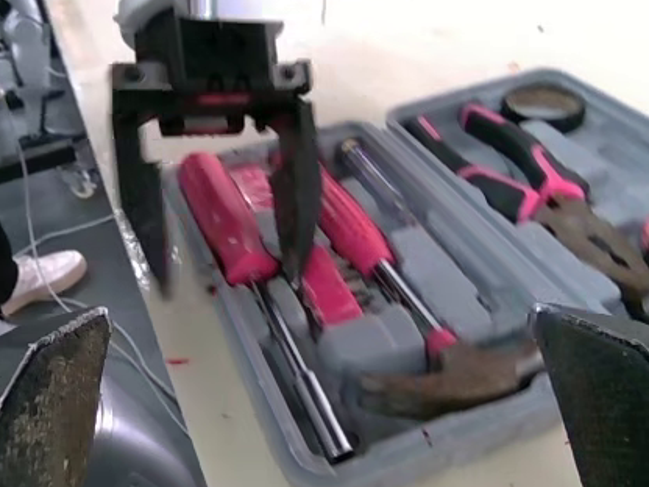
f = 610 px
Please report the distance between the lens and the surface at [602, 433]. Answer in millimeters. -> Around 84 mm.
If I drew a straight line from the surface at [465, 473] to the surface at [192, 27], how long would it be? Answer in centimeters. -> About 17.6 cm, straight-line.
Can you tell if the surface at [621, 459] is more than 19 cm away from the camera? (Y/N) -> N
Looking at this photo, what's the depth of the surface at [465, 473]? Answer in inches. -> Depth: 7.8 in.
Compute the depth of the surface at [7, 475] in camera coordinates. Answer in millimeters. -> That's 60 mm.
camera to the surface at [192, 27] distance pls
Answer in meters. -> 0.212 m from the camera.
